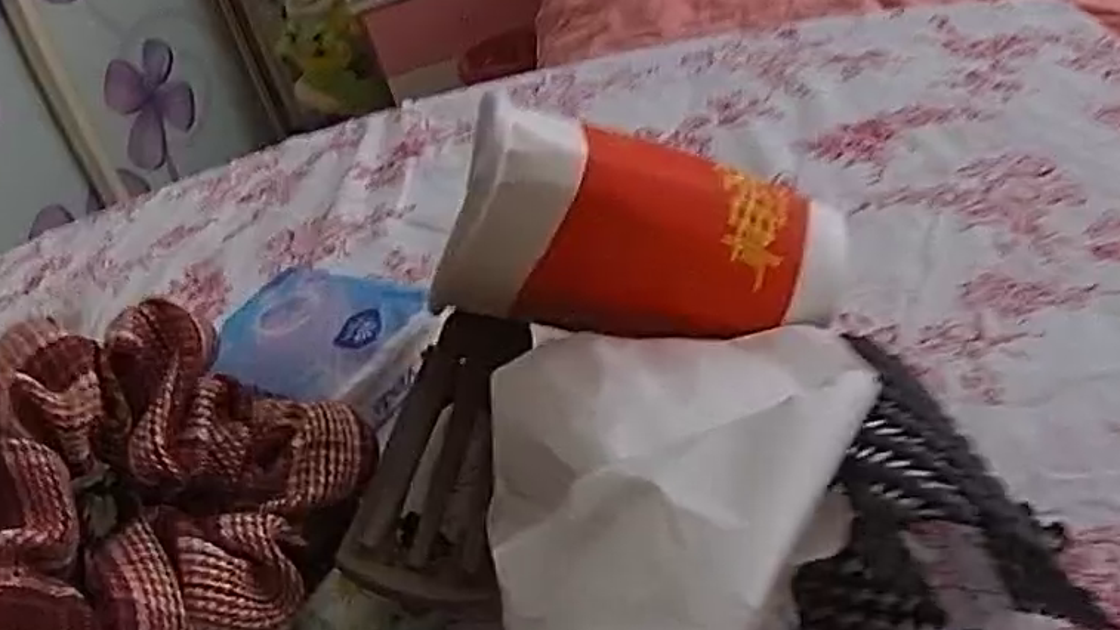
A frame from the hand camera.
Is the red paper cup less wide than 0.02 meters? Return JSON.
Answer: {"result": false}
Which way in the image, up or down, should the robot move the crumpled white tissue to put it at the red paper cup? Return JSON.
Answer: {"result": "up"}
